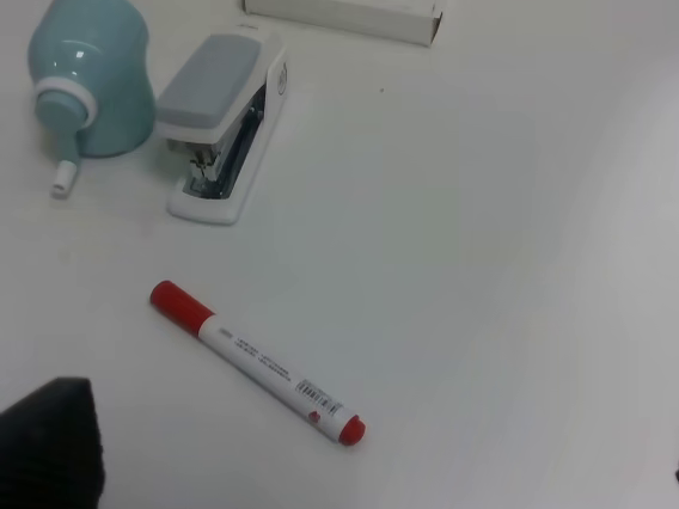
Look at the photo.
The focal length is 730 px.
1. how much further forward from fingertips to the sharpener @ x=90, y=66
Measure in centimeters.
Estimated 34.2 cm.
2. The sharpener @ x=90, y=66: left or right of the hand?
Hmm, left.
